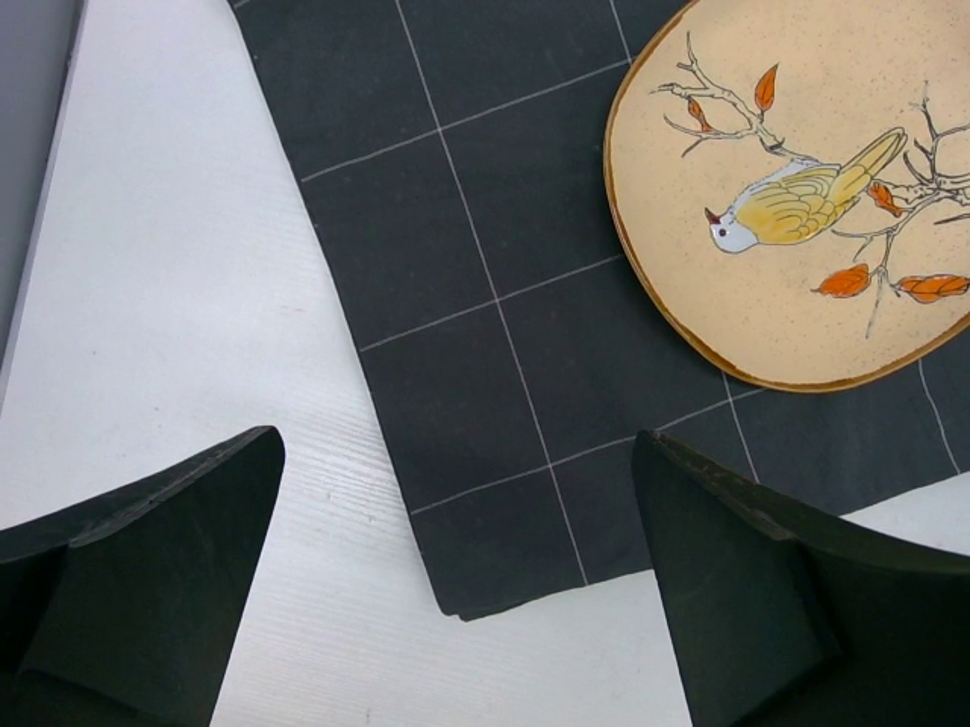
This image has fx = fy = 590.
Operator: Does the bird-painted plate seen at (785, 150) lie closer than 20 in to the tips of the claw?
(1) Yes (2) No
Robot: (1) Yes
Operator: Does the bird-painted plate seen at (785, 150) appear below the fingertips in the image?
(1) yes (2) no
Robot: (2) no
